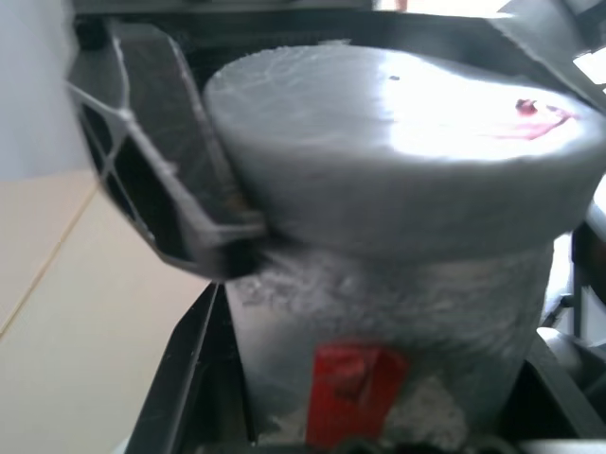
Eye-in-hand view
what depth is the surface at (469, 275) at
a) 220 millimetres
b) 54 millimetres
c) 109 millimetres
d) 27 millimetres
b
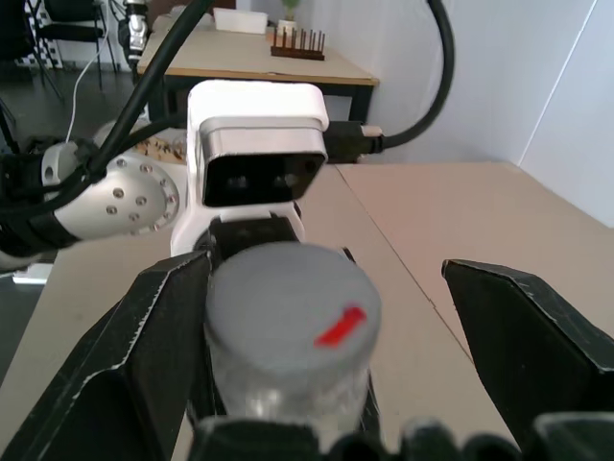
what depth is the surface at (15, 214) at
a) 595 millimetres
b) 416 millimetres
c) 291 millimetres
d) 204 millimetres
d
